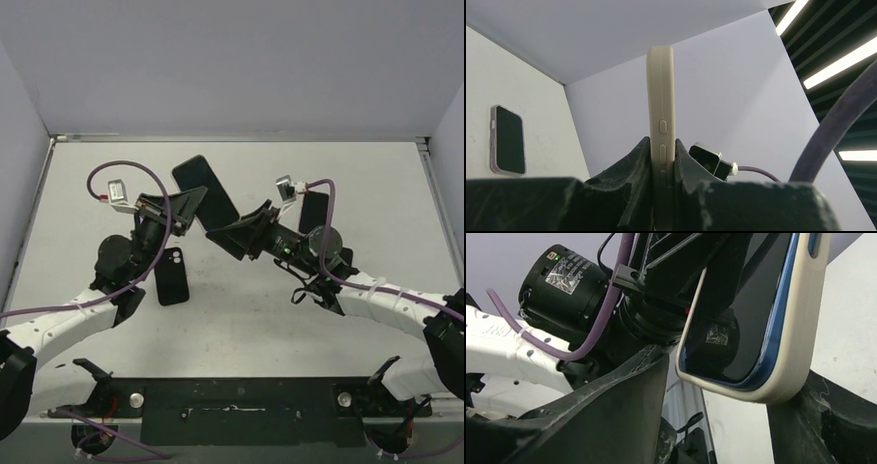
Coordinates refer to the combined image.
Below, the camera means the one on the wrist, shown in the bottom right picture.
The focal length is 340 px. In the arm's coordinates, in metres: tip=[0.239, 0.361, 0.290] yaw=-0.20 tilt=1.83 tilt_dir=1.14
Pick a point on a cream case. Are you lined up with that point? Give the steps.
Cream case: at (808, 301)
Where the gripper would land if lowered vertically: (713, 351)
Offset right in the image: about 0.050 m
Offset up in the image: about -0.036 m, ignoring height (the point only appears above the landing spot because of the viewpoint)
Image right, in the arm's axes = (cos(yaw), sin(yaw)) = (cos(-0.20), sin(-0.20)) = (0.980, -0.199)
Image up, in the arm's axes = (-sin(yaw), cos(yaw)) = (0.199, 0.980)
Move = offset right * image right + offset up * image up = 0.050 * (0.980, -0.199) + (-0.036) * (0.199, 0.980) = (0.042, -0.045) m
Goal = tip + move = (0.239, 0.361) + (0.042, -0.045) = (0.281, 0.316) m
Length of the move = sqrt(0.042^2 + (-0.045)^2) = 0.062 m
Lined up (within 0.02 m)? 0.062 >= 0.02, so no
